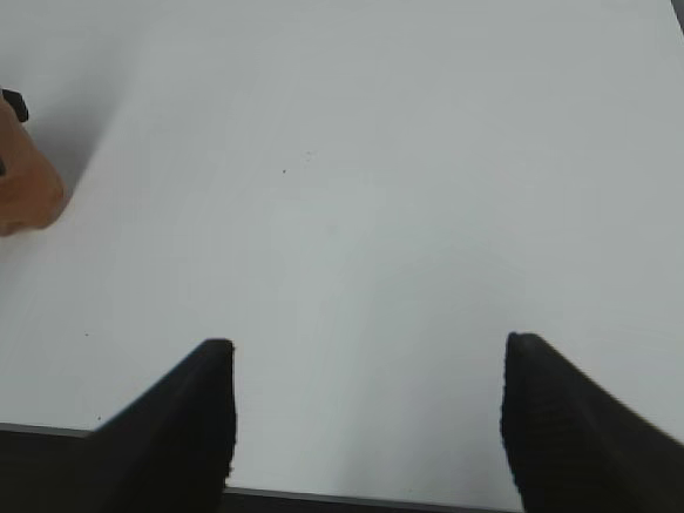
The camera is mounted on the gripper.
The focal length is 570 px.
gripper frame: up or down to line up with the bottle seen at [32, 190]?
In the gripper's frame, pointing straight at the bottle seen at [32, 190] requires the gripper to move down.
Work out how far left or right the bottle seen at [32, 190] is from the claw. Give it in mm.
Seen from the wrist camera, the bottle seen at [32, 190] is offset from the fingertips by 236 millimeters to the left.
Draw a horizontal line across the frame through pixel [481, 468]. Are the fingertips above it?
Yes.
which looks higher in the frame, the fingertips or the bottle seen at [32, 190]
In the frame, the bottle seen at [32, 190] appears higher than the fingertips.
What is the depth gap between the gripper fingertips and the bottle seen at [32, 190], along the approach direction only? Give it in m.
Along the tool axis, the bottle seen at [32, 190] sits beyond the tool tip by 0.303 meters.
